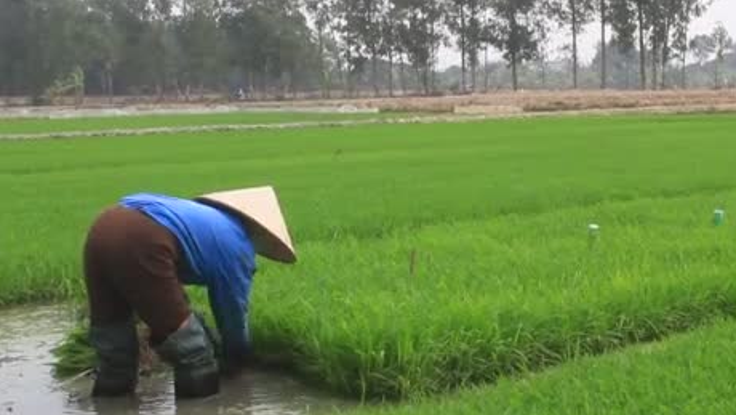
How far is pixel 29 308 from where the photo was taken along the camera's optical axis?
6341mm

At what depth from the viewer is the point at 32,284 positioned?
6506mm

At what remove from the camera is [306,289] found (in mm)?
5567

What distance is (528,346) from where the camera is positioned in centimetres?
463

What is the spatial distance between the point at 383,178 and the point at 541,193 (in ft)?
8.07

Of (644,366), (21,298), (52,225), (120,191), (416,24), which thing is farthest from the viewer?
(416,24)

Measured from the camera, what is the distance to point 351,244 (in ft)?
23.8

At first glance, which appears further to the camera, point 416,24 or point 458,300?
point 416,24

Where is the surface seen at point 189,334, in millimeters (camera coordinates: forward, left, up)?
(4183, 704, -499)

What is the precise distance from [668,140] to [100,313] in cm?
1560

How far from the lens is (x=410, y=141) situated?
19944 mm

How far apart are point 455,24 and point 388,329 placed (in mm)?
50548

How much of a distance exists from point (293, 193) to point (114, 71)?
5247 cm

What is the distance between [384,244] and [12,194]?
553cm

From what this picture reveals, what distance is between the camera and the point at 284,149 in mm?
18340

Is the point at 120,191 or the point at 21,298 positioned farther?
the point at 120,191

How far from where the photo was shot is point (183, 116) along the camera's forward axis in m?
38.5

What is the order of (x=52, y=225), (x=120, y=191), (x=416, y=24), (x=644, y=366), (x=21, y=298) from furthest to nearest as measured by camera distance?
(x=416, y=24) → (x=120, y=191) → (x=52, y=225) → (x=21, y=298) → (x=644, y=366)

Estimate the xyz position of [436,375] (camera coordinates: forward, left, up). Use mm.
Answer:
(4383, -281, -693)

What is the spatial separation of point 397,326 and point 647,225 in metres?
3.92

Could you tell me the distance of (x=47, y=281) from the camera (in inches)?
259

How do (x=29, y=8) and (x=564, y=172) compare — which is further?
(x=29, y=8)

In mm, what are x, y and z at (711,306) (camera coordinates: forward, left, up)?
(5354, -1724, -498)
